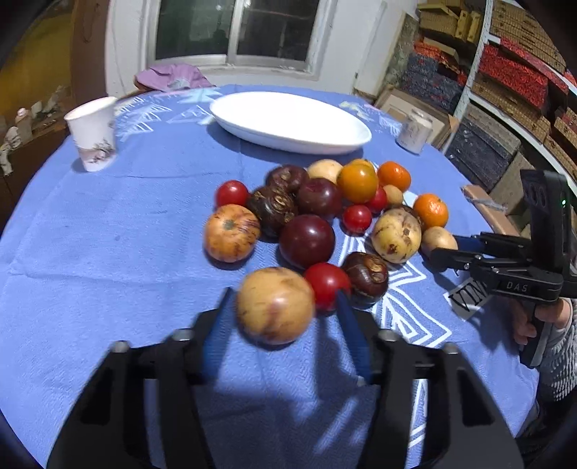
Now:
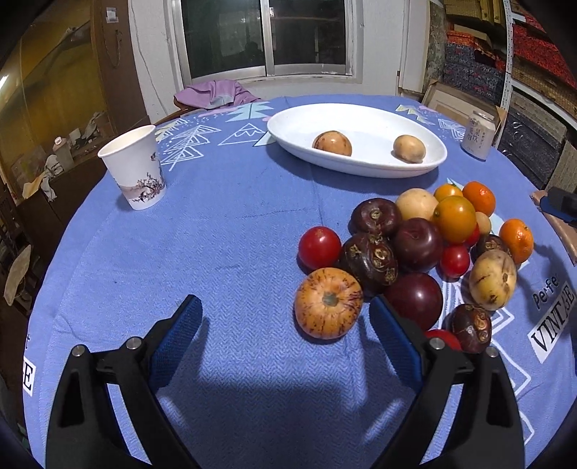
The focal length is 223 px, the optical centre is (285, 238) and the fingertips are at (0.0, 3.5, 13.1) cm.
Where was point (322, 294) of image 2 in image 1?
[222, 220]
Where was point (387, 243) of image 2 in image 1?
[290, 195]
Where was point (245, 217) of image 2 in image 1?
[178, 177]
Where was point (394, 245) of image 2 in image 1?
[297, 199]
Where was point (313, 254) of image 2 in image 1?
[225, 200]
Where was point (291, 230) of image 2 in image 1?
[213, 186]
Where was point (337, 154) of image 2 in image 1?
[262, 130]
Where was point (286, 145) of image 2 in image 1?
[221, 122]
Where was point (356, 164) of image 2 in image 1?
[276, 138]
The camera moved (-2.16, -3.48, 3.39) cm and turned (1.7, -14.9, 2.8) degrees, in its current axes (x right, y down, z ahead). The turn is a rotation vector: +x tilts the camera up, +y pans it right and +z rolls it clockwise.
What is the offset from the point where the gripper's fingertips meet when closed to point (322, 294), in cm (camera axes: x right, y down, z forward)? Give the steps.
Match in image 1: (222, 220)
Lens distortion: small
With the camera's turn undone = (222, 220) rotated by (-1.7, 14.9, -2.8) degrees = (281, 229)
Disparity in y = 229 - 294 = -65 px
Pixels from centre = 229 - 238 = -9 px
Depth = (focal length × move down - pixels from centre × move ahead) / disparity = (223 × (-3.48) - (-9) × 3.39) / (-65) = (-776.04 - (-30.51)) / (-65) = -745.53 / (-65) = 11.5 cm
Right of the camera = (x - centre x) × depth / focal length = (322 - 285) × 11.5 / 223 = 1.9 cm
Down from the camera = (y - centre y) × depth / focal length = (294 - 238) × 11.5 / 223 = 2.9 cm
Offset = (right, down, depth) - fingertips = (1.9, 2.9, 11.5) - (0.0, 3.5, 13.1) = (1.9, -0.6, -1.6) cm
Between the fingers? yes
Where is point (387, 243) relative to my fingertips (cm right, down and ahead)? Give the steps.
Match in image 1: (290, 195)
Lens distortion: small
With the camera's turn undone = (290, 195) rotated by (-1.7, 14.9, -2.8) degrees = (347, 199)
Disparity in y = 199 - 243 = -44 px
Pixels from centre = 199 - 238 = -39 px
Depth = (focal length × move down - pixels from centre × move ahead) / disparity = (223 × (-3.48) - (-39) × 3.39) / (-44) = (-776.04 - (-132.21)) / (-44) = -643.83 / (-44) = 14.6 cm
Right of the camera ≈ 7.3 cm
Down from the camera ≈ 0.4 cm
Offset = (right, down, depth) - fingertips = (7.3, 0.4, 14.6) - (0.0, 3.5, 13.1) = (7.3, -3.1, 1.5) cm
Between the fingers? no
